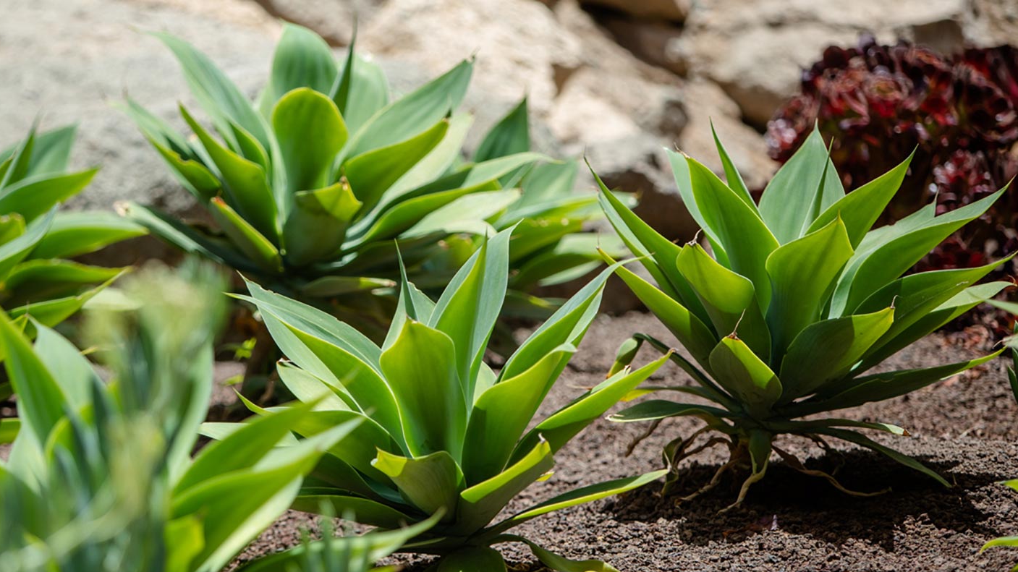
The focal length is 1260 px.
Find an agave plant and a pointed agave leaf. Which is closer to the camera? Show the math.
Agave plant: pixel (357, 181), depth ≈ 167.4 cm
Pointed agave leaf: pixel (884, 385), depth ≈ 134.4 cm
Compare the depths: 134.4 < 167.4
Closer to the camera: pointed agave leaf
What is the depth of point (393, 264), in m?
1.771
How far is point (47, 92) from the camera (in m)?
2.325
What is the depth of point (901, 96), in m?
2.110
